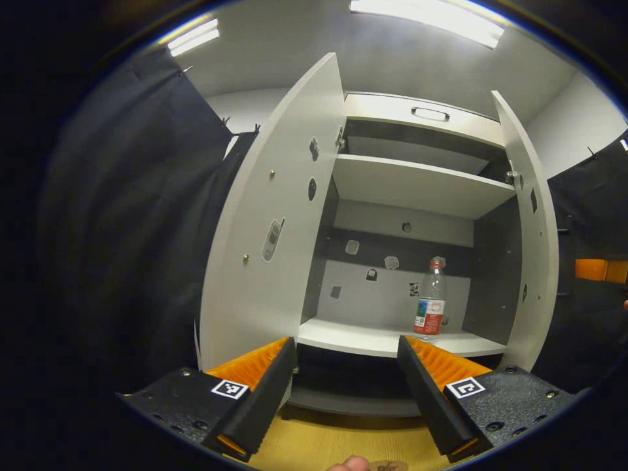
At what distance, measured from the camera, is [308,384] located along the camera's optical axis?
1.476ft

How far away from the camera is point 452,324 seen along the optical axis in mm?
530

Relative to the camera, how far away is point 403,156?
606 millimetres

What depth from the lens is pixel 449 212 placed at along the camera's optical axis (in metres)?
0.586

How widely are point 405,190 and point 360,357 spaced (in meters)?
0.606

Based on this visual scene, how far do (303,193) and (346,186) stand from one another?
1.100 ft

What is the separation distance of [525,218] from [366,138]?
0.514 meters

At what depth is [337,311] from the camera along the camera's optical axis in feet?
2.095

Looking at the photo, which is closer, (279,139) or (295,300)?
(279,139)

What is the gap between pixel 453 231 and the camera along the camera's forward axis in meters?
0.594

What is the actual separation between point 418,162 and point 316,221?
0.476 m

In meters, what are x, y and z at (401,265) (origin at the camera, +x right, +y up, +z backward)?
(0.275, -0.111, -0.616)

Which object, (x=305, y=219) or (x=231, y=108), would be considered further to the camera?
(x=231, y=108)

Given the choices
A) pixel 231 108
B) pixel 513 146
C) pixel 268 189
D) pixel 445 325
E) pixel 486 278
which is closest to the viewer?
pixel 268 189

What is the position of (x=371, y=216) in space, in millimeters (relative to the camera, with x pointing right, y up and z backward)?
(189, 74, -673)

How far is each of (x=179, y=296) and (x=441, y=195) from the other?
3.391 ft

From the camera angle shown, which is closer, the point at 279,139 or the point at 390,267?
the point at 279,139

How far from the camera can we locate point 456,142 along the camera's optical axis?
0.437 meters

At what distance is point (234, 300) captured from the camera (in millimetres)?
175

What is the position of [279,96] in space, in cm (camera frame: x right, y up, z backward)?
(-43.9, 162.8, -171.2)

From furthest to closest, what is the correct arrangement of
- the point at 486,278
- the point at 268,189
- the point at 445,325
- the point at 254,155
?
the point at 445,325 → the point at 486,278 → the point at 268,189 → the point at 254,155

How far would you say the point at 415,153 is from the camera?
1.862 ft

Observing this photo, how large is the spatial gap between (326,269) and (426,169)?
45.2cm
